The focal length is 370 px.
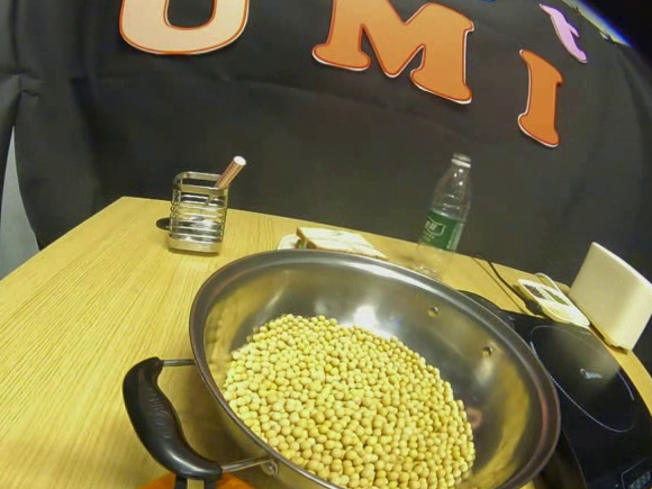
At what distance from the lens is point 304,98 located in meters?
0.680

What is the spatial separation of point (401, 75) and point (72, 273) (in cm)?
73.1

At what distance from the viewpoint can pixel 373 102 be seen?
70.2cm

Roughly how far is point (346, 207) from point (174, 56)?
0.509m

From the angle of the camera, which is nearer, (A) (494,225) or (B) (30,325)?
(B) (30,325)

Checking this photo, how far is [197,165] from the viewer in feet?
2.335

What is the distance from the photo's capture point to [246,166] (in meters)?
0.727

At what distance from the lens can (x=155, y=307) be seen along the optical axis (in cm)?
30.4

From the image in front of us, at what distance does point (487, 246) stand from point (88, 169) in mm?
972

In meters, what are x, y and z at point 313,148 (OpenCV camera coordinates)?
(-0.015, -0.224, 0.729)

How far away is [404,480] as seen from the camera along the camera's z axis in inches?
6.92

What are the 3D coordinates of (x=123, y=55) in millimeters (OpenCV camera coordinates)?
(-363, -480, 577)

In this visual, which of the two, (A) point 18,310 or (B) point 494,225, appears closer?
(A) point 18,310

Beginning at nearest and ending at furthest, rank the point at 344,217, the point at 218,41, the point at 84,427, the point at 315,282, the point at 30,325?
the point at 84,427 → the point at 30,325 → the point at 315,282 → the point at 218,41 → the point at 344,217

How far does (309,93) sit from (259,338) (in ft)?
1.942

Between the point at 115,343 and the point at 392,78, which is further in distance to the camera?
the point at 392,78

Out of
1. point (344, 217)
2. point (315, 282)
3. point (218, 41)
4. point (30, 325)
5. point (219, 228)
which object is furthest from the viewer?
point (344, 217)

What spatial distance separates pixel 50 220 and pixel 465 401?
2.863 ft

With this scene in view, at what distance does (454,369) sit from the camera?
30.4 centimetres

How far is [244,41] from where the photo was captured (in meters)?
0.609

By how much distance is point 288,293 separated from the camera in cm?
31.5

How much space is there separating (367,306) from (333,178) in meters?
0.469

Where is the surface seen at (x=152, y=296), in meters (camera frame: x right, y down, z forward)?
(-0.170, 0.056, 0.319)
